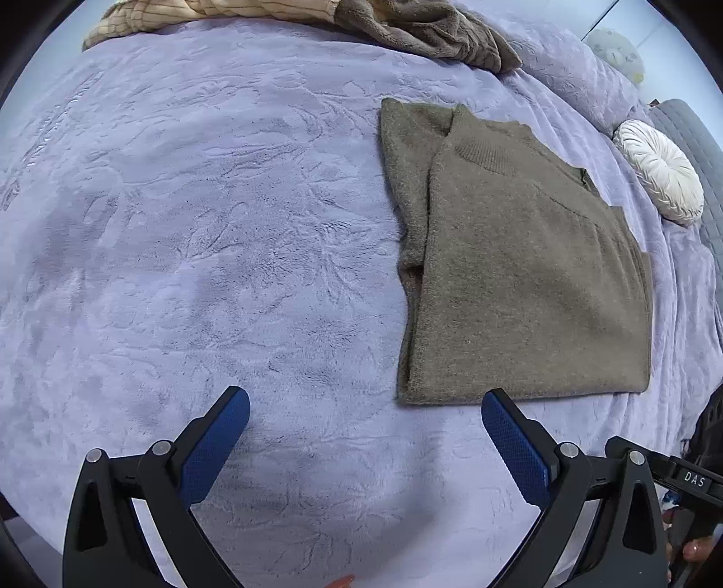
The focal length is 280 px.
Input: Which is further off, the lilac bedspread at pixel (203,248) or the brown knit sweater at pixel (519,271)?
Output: The brown knit sweater
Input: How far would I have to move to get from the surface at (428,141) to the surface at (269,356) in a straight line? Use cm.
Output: About 21.2 cm
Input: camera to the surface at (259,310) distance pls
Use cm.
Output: About 15.0 cm
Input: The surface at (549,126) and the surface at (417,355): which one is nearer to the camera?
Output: The surface at (417,355)
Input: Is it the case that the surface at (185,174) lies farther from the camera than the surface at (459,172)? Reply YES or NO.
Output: NO
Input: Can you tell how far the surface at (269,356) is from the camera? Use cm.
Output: About 14.5 cm
